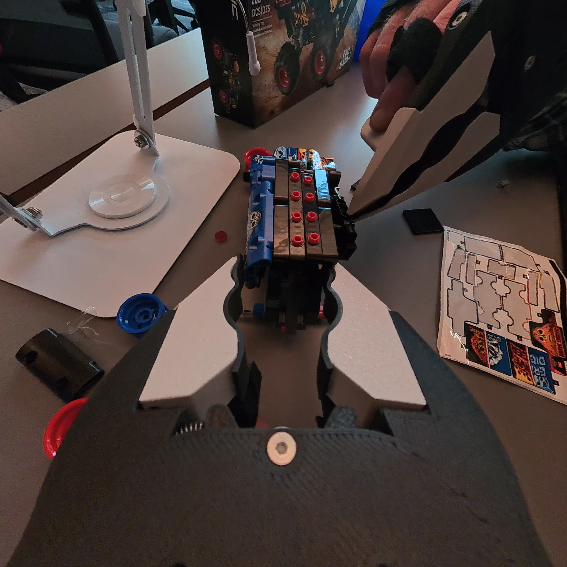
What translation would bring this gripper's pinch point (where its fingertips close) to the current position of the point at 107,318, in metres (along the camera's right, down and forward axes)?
(-0.138, 0.043, 0.034)

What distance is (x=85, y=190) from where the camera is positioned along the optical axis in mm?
246

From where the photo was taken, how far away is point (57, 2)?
64.4 centimetres

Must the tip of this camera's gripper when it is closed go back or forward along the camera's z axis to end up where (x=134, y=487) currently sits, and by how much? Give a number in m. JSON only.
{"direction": "back", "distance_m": 0.108}

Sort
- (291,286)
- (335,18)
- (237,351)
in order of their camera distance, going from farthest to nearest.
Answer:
1. (335,18)
2. (291,286)
3. (237,351)

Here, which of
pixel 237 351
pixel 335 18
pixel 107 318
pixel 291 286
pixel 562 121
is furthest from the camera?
pixel 335 18

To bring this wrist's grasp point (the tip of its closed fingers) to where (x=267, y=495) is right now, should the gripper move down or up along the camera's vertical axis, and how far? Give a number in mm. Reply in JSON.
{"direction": "down", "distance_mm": 54}

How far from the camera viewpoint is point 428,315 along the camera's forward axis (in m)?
0.200

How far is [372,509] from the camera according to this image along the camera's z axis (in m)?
0.041

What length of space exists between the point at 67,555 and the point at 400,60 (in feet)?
0.719

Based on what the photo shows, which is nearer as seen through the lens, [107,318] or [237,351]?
[237,351]

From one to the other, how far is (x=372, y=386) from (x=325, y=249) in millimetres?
70

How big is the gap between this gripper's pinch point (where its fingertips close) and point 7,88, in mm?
1319

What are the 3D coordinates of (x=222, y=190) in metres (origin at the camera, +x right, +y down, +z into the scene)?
(-0.067, -0.101, 0.258)

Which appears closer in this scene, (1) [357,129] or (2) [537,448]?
(2) [537,448]

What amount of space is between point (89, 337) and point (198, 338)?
153mm

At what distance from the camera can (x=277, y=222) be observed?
126mm

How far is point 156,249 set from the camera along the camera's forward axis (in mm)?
216

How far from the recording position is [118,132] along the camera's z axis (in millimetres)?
307

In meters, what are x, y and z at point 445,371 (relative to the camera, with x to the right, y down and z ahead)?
(0.047, 0.026, 0.069)

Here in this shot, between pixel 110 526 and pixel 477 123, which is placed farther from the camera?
pixel 477 123

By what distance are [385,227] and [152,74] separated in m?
0.449

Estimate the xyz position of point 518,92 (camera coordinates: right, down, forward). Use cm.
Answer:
(13.3, -10.8, 13.5)

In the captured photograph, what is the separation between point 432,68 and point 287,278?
0.423 feet

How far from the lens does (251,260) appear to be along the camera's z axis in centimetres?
11.8

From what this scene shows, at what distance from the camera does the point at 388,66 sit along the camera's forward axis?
0.144m

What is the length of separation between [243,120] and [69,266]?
0.883 ft
